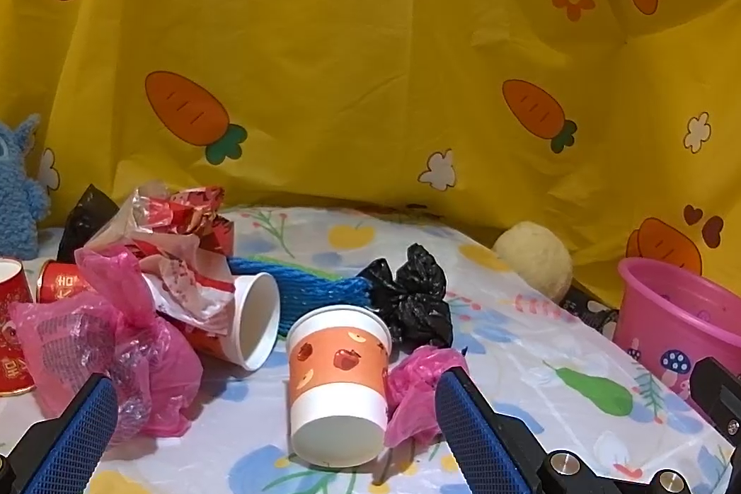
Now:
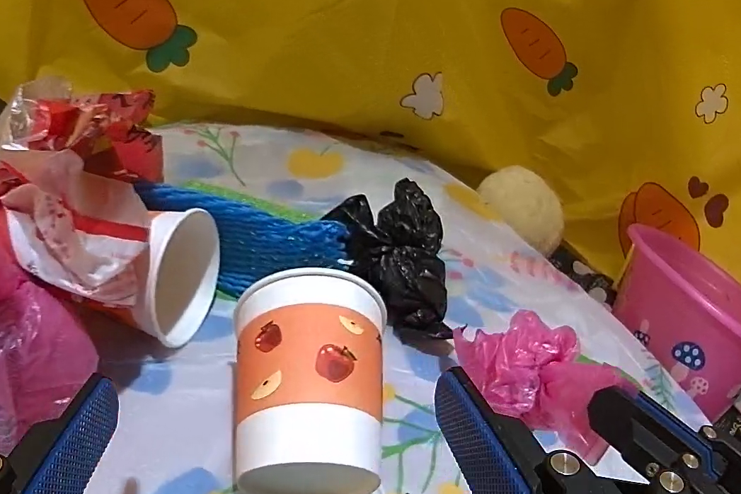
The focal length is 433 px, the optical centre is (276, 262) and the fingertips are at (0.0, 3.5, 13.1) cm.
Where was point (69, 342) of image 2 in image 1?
[187, 355]
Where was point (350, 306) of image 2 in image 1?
[360, 327]
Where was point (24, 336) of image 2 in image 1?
[159, 349]
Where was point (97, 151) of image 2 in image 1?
[205, 234]
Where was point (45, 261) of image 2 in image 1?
[170, 304]
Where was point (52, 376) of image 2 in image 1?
[173, 378]
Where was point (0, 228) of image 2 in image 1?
[145, 281]
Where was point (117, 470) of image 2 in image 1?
[214, 446]
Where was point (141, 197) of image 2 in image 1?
[228, 264]
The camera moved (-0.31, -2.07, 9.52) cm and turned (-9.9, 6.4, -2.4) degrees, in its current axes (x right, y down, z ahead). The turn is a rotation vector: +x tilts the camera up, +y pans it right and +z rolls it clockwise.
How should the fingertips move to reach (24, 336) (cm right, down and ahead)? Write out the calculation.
Same point in image 1: (159, 349)
Lens distortion: too large to triangulate
Depth by eye ≈ 13.1 cm
Right of the camera ≈ -8.8 cm
Down from the camera ≈ 2.6 cm
From the fingertips = (right, down, depth) − fingertips = (-8.8, 2.6, 13.1) − (0.0, 3.5, 13.1) = (-8.8, -0.9, 0.0) cm
Between the fingers? no
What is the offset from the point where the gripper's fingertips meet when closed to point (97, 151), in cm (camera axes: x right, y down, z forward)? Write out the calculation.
Same point in image 1: (205, 234)
Lens distortion: too large to triangulate
Depth by eye ≈ 14.2 cm
Right of the camera ≈ -6.4 cm
Down from the camera ≈ -4.0 cm
From the fingertips = (right, down, depth) − fingertips = (-6.4, -4.0, 14.2) − (0.0, 3.5, 13.1) = (-6.4, -7.5, 1.1) cm
Between the fingers? no
